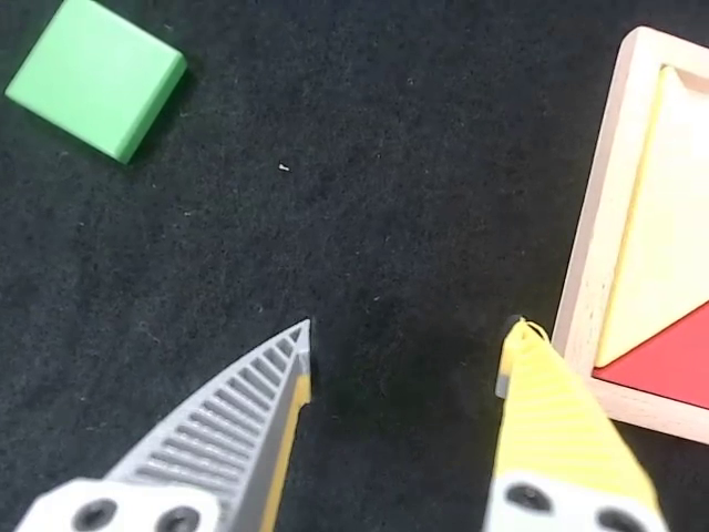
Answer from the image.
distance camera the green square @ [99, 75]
143 millimeters
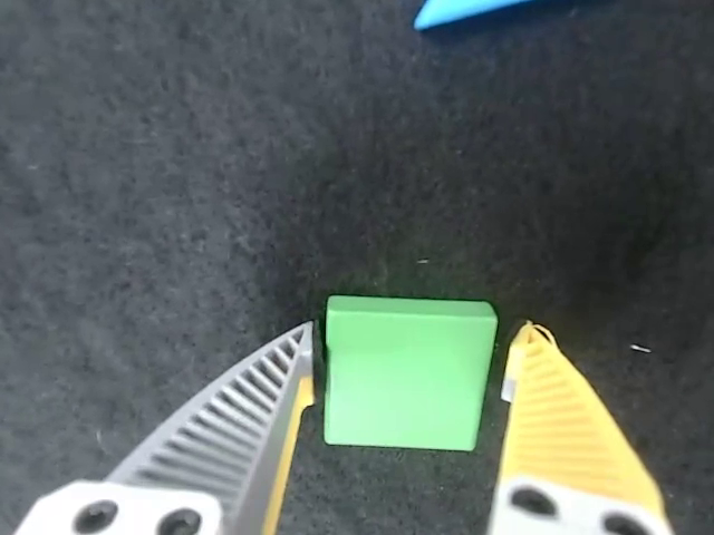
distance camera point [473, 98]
94 millimeters
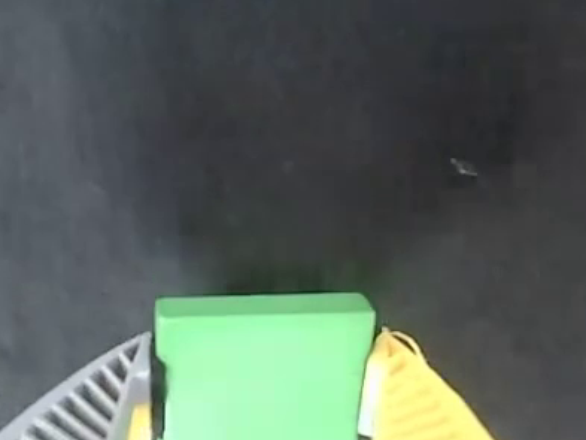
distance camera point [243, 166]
126 millimeters
